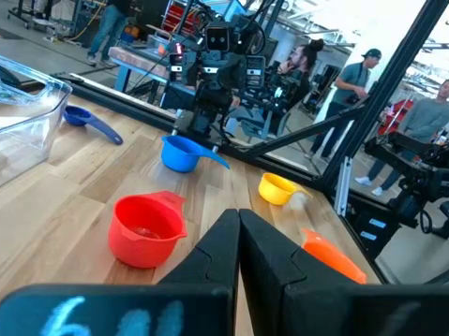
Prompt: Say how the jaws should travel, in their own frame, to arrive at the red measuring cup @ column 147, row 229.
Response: Estimate: 8.9 centimetres to the left, 13.5 centimetres down and 22.1 centimetres forward.

